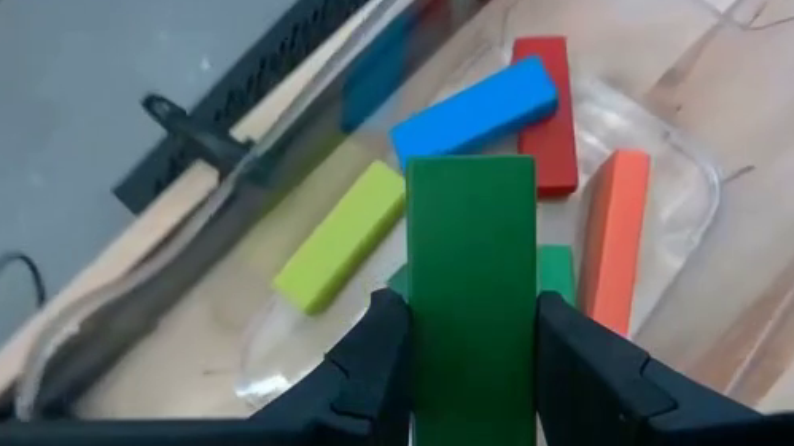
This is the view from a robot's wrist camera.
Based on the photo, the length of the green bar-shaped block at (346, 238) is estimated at 2.9 inches.
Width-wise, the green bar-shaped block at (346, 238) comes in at 1.0 inches.
